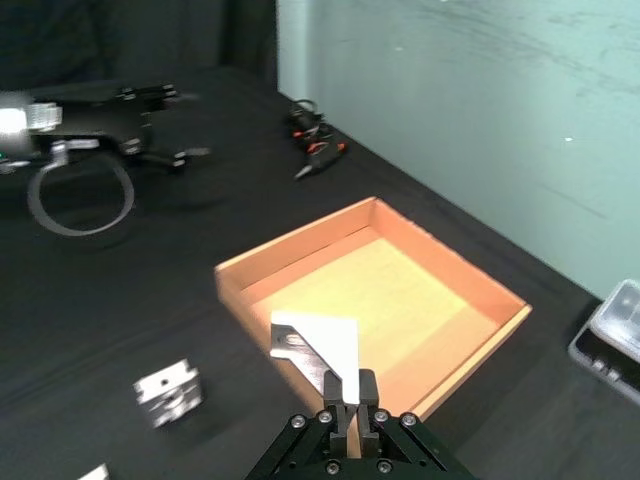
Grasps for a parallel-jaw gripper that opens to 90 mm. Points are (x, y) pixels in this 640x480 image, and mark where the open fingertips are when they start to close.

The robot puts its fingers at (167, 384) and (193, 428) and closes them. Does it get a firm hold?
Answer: Yes

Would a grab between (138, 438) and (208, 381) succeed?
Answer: Yes

